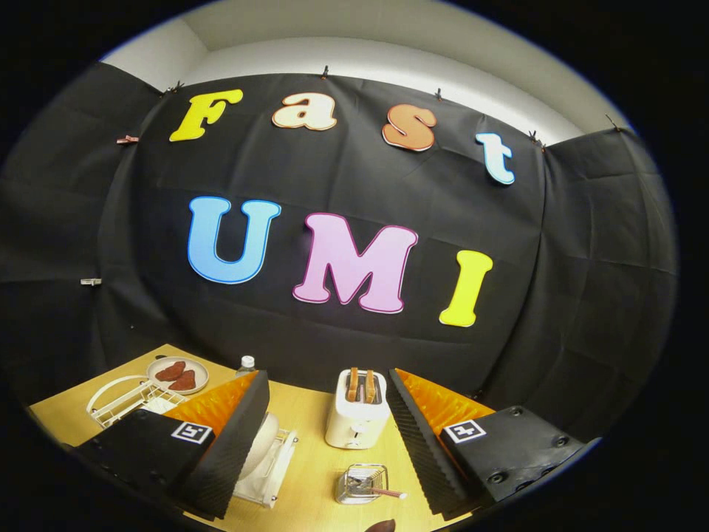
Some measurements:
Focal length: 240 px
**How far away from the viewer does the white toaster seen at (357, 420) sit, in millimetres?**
Roughly 384 mm

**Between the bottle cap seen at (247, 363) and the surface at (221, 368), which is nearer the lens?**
The bottle cap seen at (247, 363)

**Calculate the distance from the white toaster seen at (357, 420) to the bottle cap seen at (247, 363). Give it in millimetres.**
Roughly 272 mm

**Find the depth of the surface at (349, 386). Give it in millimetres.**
Roughly 475 mm

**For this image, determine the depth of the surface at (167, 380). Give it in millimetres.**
Roughly 448 mm

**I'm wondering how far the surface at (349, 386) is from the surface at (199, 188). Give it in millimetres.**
Roughly 824 mm

